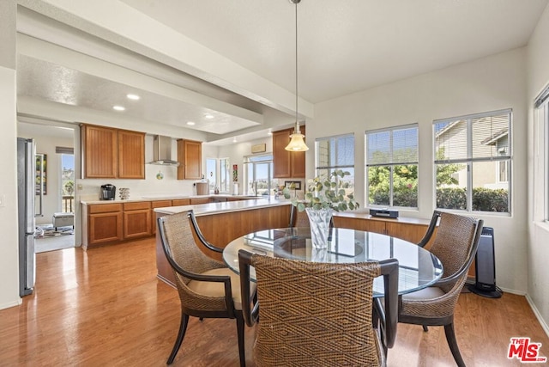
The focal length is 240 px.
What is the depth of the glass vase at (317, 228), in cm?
190.8
